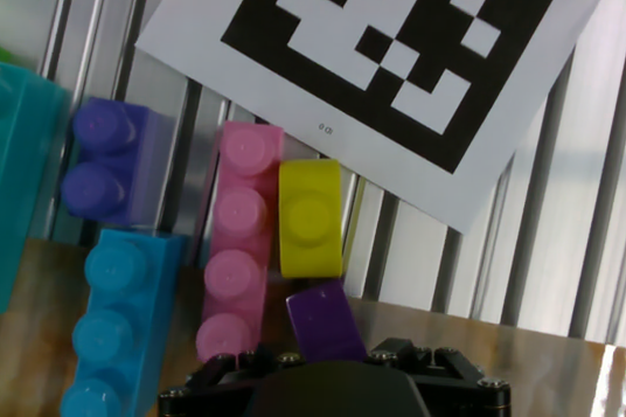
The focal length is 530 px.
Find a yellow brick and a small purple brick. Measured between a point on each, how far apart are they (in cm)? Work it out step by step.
Yellow brick: pixel (308, 216), depth: about 24.4 cm
Small purple brick: pixel (324, 321), depth: about 26.5 cm
Difference in the image plane: about 5.3 cm
Depth difference = 26.5 - 24.4 = 2.1 cm
Total distance = sqrt(difference in the image plane^2 + depth difference^2) = sqrt(5.3^2 + 2.1^2) = 5.7 cm
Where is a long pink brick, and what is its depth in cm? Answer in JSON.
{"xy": [237, 240], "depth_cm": 26.5}
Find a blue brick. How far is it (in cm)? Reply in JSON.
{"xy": [119, 320], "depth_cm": 23.8}
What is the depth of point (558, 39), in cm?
30.2
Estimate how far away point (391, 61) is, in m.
0.30
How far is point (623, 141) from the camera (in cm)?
30.5
